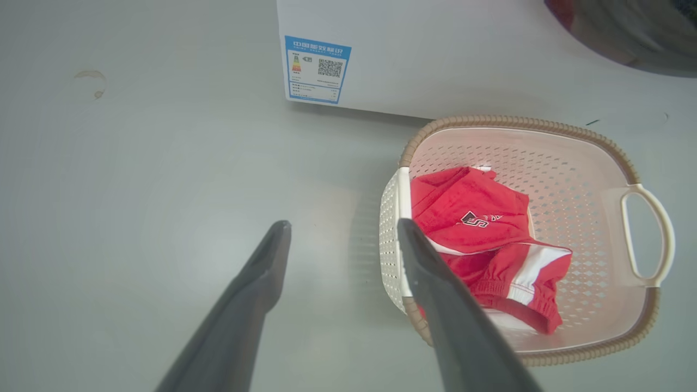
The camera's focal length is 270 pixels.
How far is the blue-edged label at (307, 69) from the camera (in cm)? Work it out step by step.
Real size ≈ 6.5 cm
Edge pixels: (287, 66), (343, 76)
Apparent size = √((343 − 287)² + (76 − 66)²) = 57 px
Distance = focal length × real size / apparent size = 270 × 6.5 / 57 = 30.8 cm
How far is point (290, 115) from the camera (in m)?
0.40
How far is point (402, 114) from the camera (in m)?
0.39
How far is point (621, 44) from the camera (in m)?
0.19
